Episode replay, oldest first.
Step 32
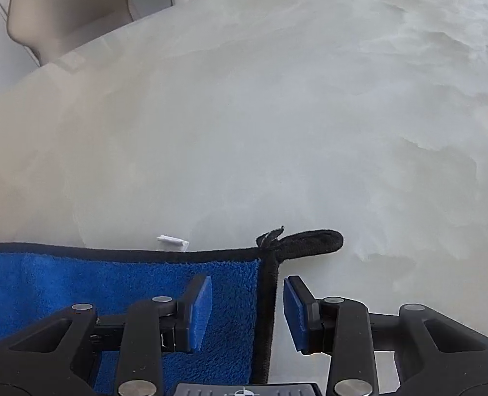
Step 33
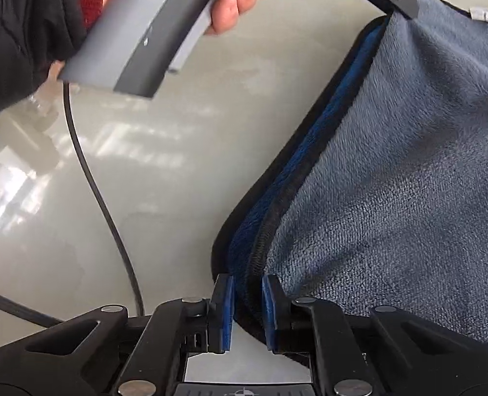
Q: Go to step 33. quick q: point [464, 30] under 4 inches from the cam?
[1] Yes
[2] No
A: 2
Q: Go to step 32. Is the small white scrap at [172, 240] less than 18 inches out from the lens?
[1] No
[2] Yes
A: 2
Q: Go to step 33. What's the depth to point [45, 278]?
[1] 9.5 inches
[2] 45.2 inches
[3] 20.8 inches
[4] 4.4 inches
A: 1
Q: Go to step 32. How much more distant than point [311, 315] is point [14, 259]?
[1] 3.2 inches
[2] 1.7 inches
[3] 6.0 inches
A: 3
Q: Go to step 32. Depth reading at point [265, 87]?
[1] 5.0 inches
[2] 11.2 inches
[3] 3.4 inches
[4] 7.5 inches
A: 2
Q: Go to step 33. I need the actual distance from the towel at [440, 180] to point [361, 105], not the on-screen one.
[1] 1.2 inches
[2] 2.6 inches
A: 2
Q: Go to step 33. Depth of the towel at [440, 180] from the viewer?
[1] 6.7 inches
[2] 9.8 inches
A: 1
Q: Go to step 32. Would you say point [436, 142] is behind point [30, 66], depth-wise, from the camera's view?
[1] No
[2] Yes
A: 1
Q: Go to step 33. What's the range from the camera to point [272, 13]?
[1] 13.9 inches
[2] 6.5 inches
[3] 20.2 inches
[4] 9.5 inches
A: 1
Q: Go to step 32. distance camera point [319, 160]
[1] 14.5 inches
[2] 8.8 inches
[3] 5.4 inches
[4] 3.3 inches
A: 2
